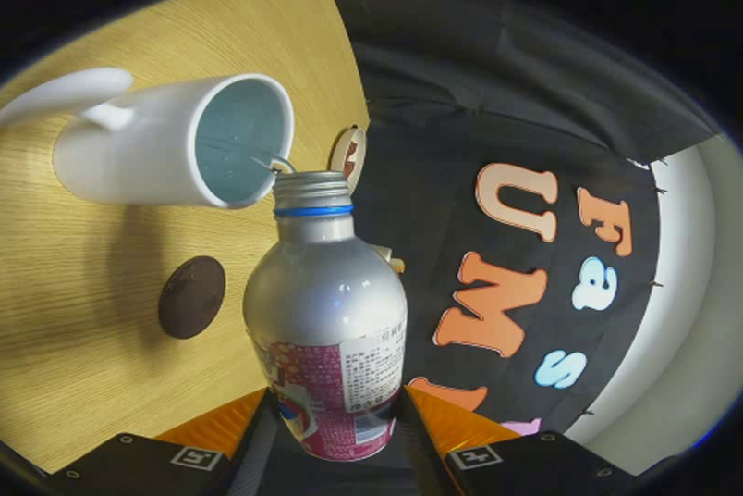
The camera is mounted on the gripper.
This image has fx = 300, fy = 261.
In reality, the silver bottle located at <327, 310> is 6.3 centimeters wide.
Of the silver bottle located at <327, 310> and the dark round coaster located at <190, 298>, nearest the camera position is the silver bottle.
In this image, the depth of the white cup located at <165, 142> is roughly 8.6 centimeters.
